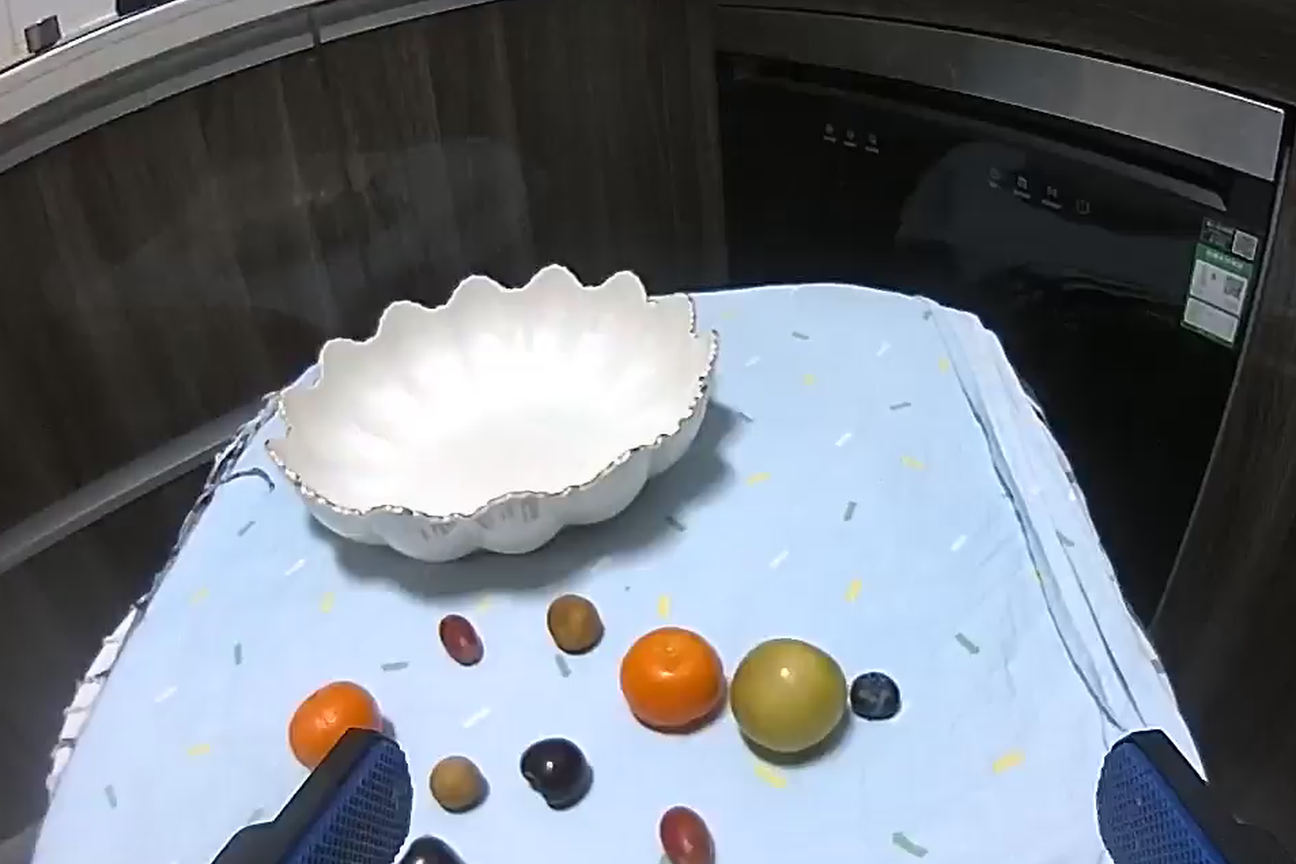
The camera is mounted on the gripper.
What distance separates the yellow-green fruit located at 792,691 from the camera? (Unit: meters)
0.324
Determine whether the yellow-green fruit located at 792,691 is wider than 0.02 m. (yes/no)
yes
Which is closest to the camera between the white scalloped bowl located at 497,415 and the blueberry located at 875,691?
blueberry
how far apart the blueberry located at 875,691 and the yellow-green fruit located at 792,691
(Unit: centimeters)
4.8
